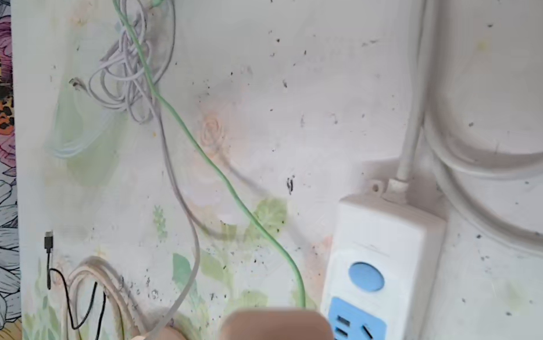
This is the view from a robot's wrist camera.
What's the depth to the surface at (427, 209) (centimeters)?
Around 21.1 centimeters

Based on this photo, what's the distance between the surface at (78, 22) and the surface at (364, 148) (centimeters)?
Around 44.8 centimeters

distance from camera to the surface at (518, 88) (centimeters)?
Around 18.4 centimeters

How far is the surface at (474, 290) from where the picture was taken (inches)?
Around 7.7 inches

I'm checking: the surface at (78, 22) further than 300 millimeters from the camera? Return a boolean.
True

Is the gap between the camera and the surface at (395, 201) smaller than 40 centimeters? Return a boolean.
True

